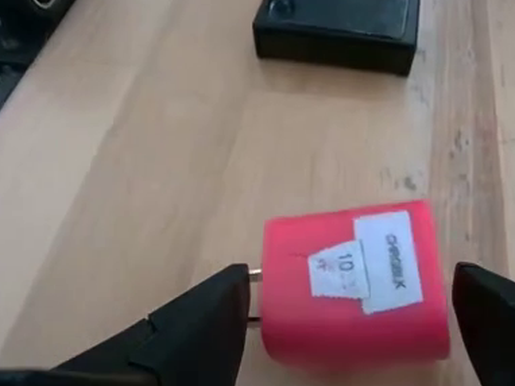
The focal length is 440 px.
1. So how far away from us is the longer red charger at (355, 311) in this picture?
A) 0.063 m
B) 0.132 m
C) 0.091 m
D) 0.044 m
C
